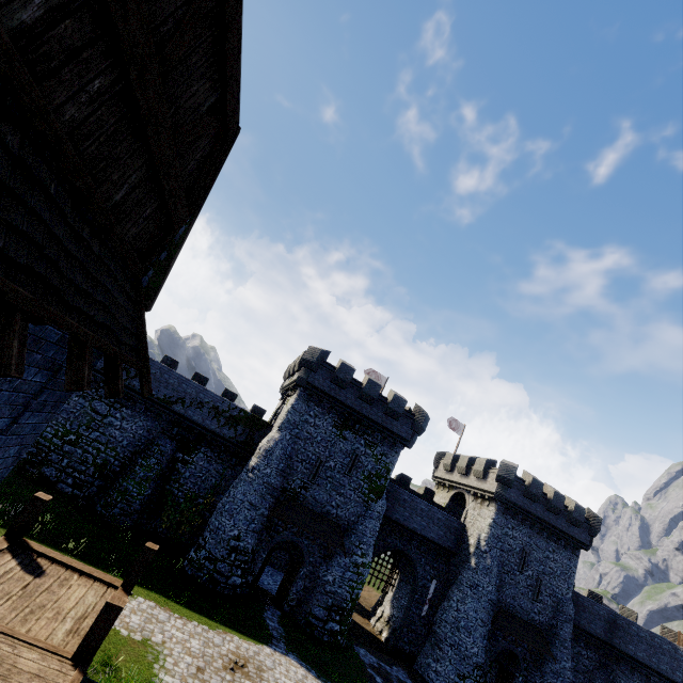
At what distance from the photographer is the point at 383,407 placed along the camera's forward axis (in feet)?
91.0

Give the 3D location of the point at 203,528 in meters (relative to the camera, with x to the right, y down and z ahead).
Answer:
(-10.22, 13.86, 25.27)

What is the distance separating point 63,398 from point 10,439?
893 mm

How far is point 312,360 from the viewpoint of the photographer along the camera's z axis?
2645cm

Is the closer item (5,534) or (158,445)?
(5,534)

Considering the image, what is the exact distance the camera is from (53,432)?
78.2 feet

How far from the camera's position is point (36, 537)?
53.9ft

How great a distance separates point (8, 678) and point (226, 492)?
20.0 meters

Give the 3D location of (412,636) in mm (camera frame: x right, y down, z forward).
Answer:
(5861, 24369, 28203)

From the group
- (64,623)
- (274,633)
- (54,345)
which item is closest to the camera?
(54,345)

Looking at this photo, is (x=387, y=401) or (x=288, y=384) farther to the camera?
(x=288, y=384)

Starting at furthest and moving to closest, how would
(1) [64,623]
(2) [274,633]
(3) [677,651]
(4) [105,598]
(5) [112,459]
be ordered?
1. (3) [677,651]
2. (5) [112,459]
3. (2) [274,633]
4. (4) [105,598]
5. (1) [64,623]

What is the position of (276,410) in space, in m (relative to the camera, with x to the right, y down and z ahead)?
(-6.02, 6.42, 31.86)

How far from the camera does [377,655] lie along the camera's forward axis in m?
24.5

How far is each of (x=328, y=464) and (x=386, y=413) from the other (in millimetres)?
6049

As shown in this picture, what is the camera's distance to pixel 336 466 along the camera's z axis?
2608 cm

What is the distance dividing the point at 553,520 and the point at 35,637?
35841 mm

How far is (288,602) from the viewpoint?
23047 mm

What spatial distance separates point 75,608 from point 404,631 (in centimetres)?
2964

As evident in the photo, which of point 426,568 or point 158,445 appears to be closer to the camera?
point 158,445

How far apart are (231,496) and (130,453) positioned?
8398mm

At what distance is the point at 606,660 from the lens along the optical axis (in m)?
30.4

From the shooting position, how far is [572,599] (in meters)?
31.5
